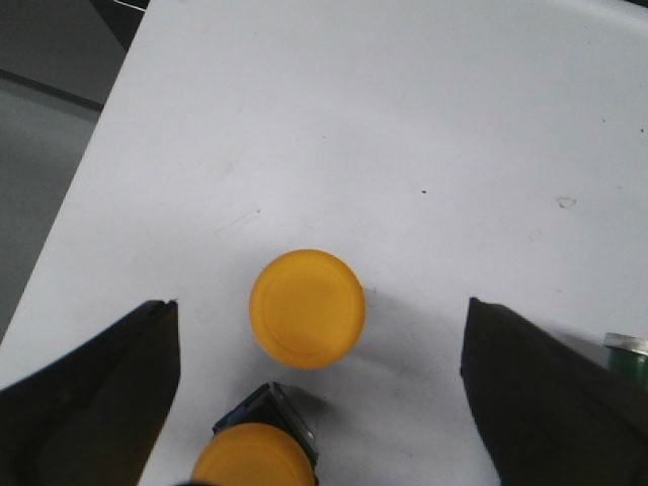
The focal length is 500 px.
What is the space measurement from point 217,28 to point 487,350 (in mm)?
223

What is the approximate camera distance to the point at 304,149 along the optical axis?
0.252m

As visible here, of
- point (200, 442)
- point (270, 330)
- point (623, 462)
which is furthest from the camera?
point (200, 442)

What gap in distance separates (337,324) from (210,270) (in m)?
0.099

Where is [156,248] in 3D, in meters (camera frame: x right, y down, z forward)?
(-0.082, 0.013, 0.241)

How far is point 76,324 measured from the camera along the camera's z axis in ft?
0.767

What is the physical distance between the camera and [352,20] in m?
0.265

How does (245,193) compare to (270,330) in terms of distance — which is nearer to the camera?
(270,330)

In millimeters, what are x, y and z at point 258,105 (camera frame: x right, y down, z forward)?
(-34, -59, 255)

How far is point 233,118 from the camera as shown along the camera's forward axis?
0.833 feet

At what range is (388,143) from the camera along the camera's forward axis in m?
0.253

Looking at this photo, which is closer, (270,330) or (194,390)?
(270,330)

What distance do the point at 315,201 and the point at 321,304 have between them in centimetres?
9.2

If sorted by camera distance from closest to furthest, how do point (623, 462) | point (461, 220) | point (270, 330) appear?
point (623, 462) < point (270, 330) < point (461, 220)

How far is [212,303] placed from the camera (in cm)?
23.7

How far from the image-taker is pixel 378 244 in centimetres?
24.4

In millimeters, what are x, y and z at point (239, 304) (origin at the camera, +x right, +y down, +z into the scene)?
(-41, 40, 238)

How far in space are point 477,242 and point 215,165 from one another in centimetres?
13.6

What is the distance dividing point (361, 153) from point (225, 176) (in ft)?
0.229

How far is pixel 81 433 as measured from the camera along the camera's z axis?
7.1 cm

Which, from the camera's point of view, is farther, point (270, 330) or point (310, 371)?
point (310, 371)

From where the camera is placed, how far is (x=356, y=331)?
163 mm

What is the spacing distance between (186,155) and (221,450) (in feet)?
0.478
